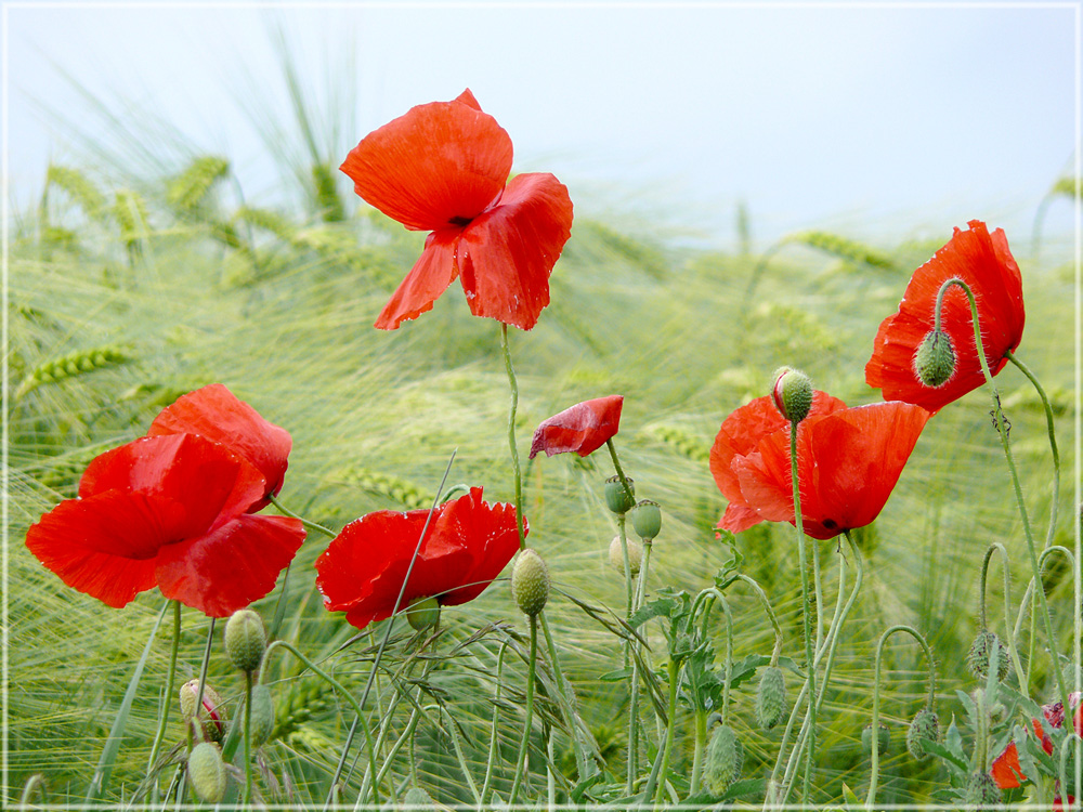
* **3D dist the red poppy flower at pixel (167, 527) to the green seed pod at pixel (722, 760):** 16.7 cm
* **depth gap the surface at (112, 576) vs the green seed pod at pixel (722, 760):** 7.7 cm
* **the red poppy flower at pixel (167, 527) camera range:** 37.6 cm
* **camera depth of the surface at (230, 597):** 36.9 cm
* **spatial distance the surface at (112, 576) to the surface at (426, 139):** 16.2 cm
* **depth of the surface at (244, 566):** 37.8 cm
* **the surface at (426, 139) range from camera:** 38.9 cm
